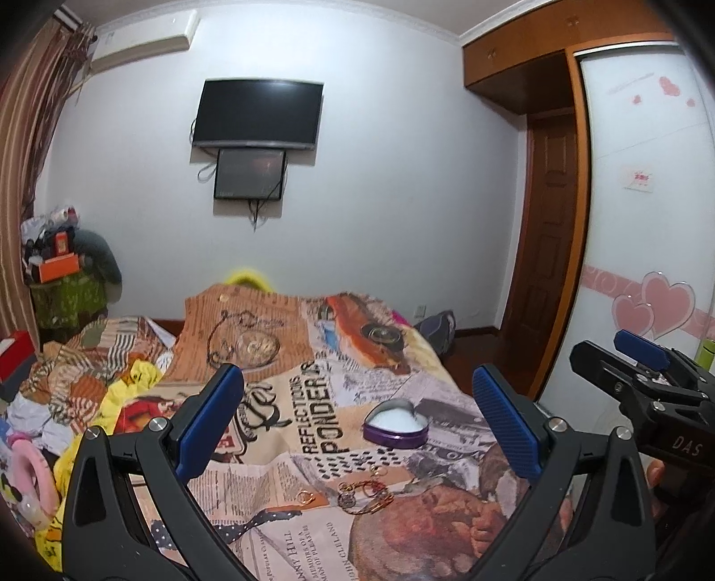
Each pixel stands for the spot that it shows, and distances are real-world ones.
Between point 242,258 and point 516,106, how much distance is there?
2.404 metres

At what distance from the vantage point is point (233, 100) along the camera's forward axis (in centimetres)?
116.6

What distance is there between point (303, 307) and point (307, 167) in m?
0.908

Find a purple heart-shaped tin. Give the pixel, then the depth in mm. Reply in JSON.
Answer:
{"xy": [396, 423], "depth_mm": 397}

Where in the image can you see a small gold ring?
(305, 496)

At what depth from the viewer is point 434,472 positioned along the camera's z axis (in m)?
0.293

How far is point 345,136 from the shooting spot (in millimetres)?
1495

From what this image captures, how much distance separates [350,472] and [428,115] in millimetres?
2001

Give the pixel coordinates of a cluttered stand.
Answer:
(67, 277)

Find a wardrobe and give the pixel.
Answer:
(648,224)

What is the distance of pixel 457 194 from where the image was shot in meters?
1.830

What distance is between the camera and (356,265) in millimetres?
1760

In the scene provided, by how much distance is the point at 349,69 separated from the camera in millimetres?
1353

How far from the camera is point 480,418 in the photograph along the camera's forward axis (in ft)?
1.334

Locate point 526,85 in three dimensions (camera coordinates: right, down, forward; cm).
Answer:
(117.1, -141.0, 122.8)

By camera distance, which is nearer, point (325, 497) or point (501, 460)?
point (325, 497)

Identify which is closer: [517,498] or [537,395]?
[517,498]

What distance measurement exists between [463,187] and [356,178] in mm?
825

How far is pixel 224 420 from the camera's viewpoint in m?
0.087

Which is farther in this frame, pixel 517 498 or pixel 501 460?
pixel 501 460

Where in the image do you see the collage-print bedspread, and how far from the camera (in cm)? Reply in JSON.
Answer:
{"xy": [286, 358], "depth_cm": 69.9}

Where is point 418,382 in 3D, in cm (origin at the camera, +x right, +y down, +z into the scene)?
(13.0, 20.0, 55.0)
